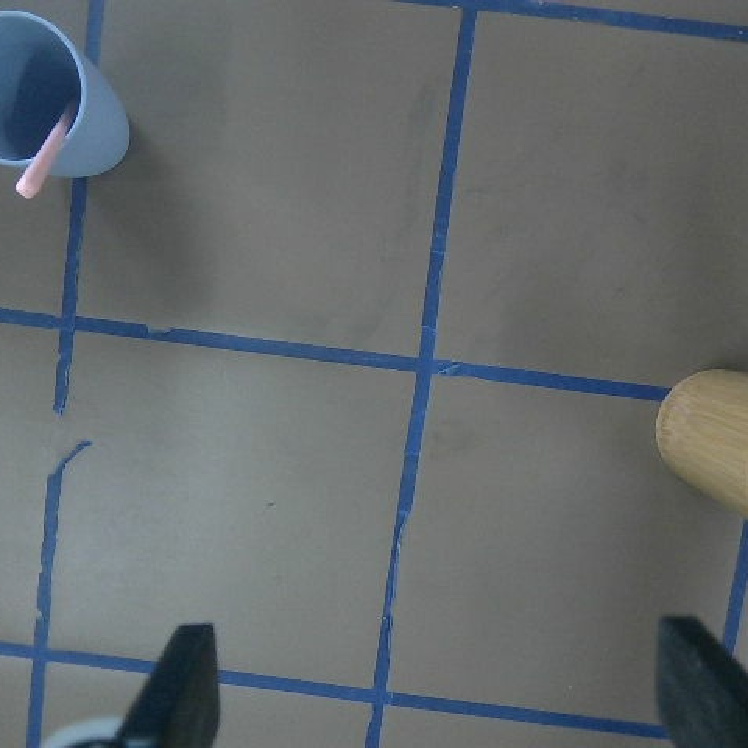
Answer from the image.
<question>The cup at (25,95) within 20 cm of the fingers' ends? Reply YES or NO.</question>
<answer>NO</answer>
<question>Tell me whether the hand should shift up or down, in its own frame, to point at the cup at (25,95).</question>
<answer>up</answer>
